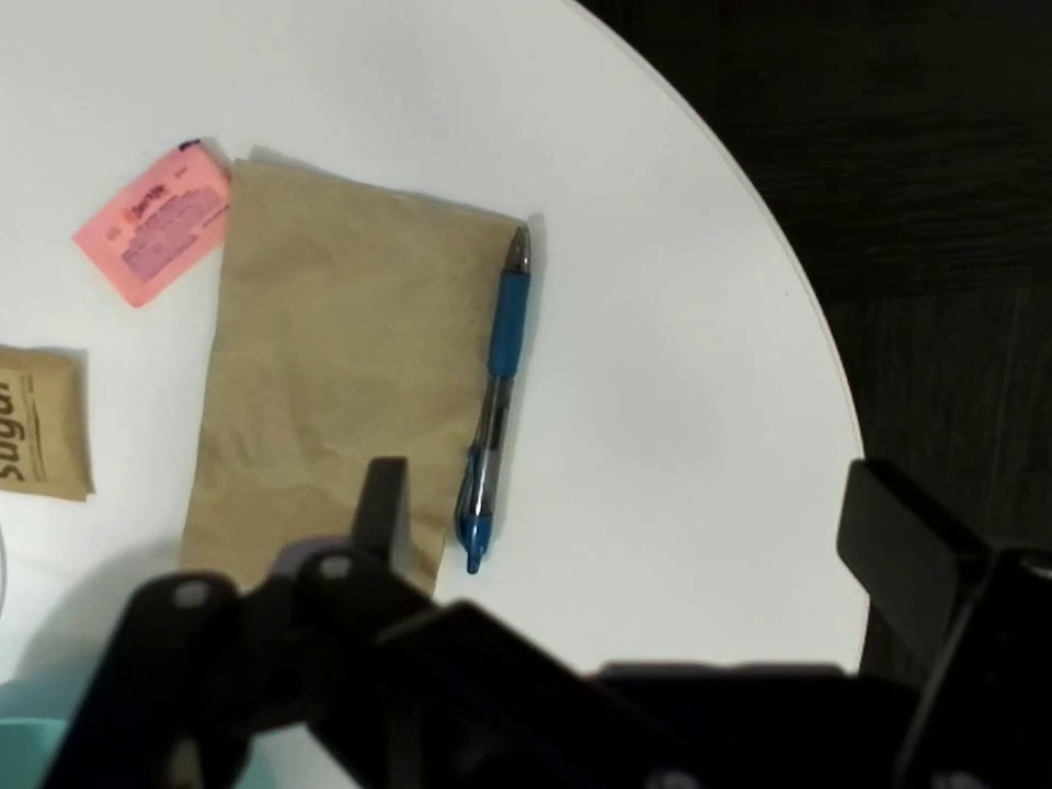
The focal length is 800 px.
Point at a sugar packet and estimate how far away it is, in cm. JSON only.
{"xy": [29, 422], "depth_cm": 30.6}
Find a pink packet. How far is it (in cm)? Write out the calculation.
Pixel: (160, 225)
Opposite edges: (103, 275), (228, 167)
Apparent size = √((228 - 103)² + (275 - 167)²) = 165 px
True size ≈ 6.1 cm
Distance from the camera = focal length · true size / apparent size = 800 · 6.1 / 165 = 29.6 cm
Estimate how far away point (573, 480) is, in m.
0.321
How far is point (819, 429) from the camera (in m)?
0.315
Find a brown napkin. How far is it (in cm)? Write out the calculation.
Pixel: (344, 330)
Opposite edges: (209, 361), (477, 417)
Apparent size = √((477 - 209)² + (417 - 361)²) = 274 px
True size ≈ 10.1 cm
Distance from the camera = focal length · true size / apparent size = 800 · 10.1 / 274 = 29.5 cm
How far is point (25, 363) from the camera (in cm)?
29.9
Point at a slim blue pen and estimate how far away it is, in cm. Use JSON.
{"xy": [507, 330], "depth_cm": 28.6}
